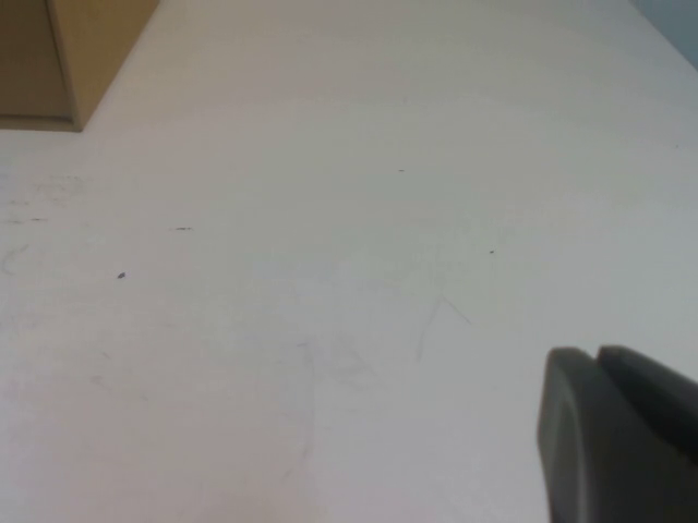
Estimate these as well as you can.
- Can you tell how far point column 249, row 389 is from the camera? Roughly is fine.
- 0.28 meters
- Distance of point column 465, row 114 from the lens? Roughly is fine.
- 0.46 meters
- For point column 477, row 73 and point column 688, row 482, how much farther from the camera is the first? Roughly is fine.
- 0.44 meters
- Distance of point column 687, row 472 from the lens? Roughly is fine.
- 0.07 meters
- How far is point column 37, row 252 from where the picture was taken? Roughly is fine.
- 0.34 meters
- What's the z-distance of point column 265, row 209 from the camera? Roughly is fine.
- 0.37 meters
